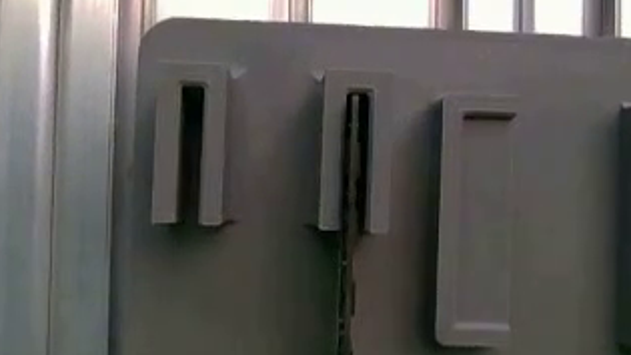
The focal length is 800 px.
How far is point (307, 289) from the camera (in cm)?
19.4
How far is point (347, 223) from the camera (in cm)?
17.2
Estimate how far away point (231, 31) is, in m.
0.195
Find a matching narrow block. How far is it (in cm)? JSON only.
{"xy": [475, 123], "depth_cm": 18.7}
